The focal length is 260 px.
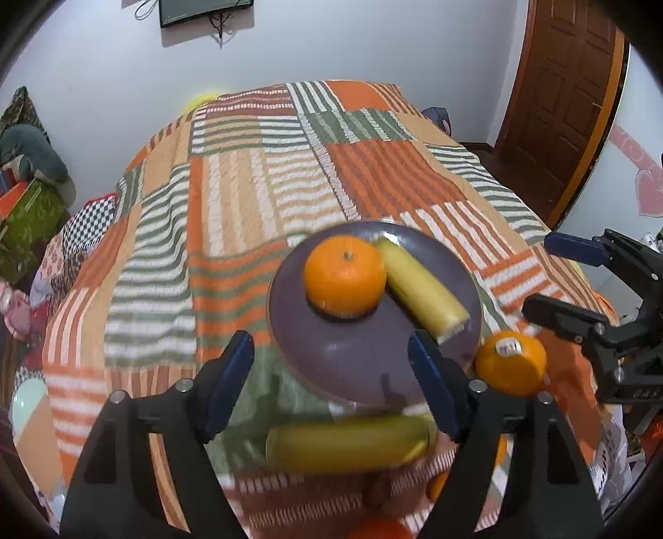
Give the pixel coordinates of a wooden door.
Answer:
(572, 90)

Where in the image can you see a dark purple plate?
[355, 365]

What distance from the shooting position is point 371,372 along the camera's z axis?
18.4cm

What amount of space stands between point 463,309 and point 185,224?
298mm

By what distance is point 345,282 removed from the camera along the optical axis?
0.19m

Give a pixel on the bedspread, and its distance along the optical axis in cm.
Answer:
(265, 187), 32.7 cm

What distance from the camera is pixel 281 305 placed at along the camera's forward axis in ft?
0.70

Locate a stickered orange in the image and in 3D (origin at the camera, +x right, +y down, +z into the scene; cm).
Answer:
(511,363), at (12.4, 6.7, 13.5)

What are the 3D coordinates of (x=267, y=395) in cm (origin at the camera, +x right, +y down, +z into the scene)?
(-5.1, 10.1, 17.7)

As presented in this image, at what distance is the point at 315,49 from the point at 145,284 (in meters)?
1.24

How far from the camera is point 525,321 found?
0.668ft

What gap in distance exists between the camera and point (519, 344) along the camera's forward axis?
0.14 meters

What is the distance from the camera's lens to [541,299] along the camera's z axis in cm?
10.4

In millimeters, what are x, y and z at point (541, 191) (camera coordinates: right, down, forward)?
(1552, -562, 1354)

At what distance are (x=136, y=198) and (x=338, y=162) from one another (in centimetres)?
34.7

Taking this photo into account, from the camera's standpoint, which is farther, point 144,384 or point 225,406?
point 144,384

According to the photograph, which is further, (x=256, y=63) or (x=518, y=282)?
(x=256, y=63)

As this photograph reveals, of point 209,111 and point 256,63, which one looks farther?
point 256,63

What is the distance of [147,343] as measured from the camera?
190mm

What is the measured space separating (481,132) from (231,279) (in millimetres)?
2253

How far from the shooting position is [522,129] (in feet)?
4.41
